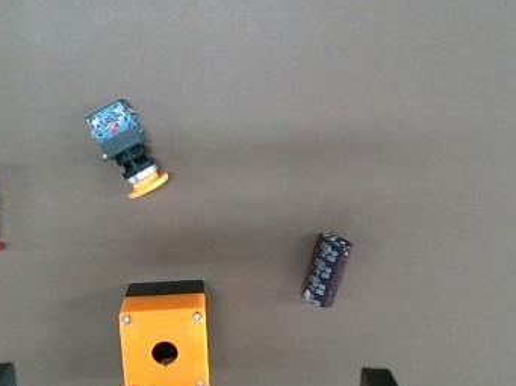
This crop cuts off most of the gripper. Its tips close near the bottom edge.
The gripper's remaining advance to be level with the orange box @ (162, 318) is 314 millimeters.
Relative to the end effector, the orange box @ (162, 318) falls on the left.
